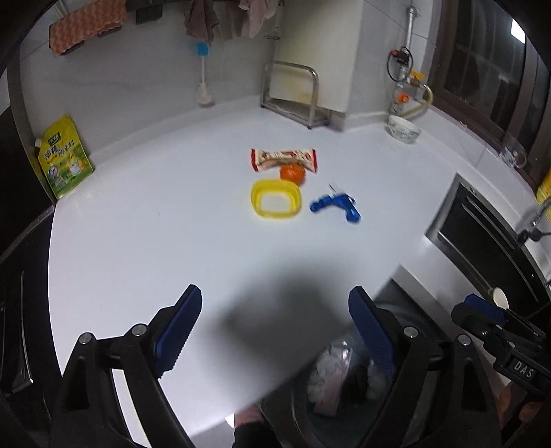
Query: the surface at column 240, row 317 further from lens than the surface at column 226, row 236
Write 1 for yes and 0 for no.
Result: 0
Query: the surface at column 383, row 155 further from lens than the surface at column 399, row 109
Write 1 for yes and 0 for no.
Result: 0
Query: the surface at column 382, row 114 further from lens than the surface at column 123, row 315
Write 1 for yes and 0 for no.
Result: 1
Query: How much distance lies between the surface at column 240, row 317 and the surface at column 226, row 236, point to point?
Result: Around 4.3 inches.
Query: Check whether the distance from the camera to the surface at column 284, row 369 is below 10 inches. Write 1 for yes and 0 for no.
Result: 1
Query: Any idea how far the surface at column 382, row 114 is from the surface at column 399, row 109?
Result: 2.8 inches
